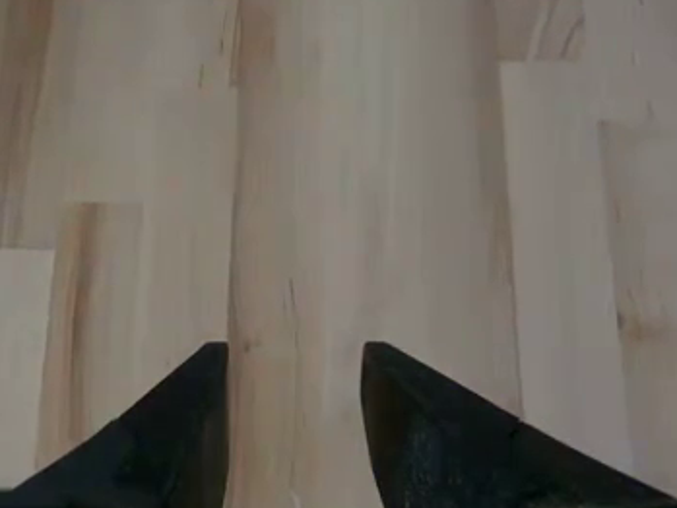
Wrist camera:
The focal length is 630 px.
What's the depth of pixel (113, 95) in this frame? 13.3 inches.
Taking 9.1 inches as the threshold, is pixel (187, 165) beyond it from the camera? yep
What's the depth to pixel (390, 140)? Depth: 13.2 inches.
Quick sanity check: pixel (107, 365) more than 20 inches out from the camera? nope
what depth is pixel (239, 299) at Depth: 12.2 inches.
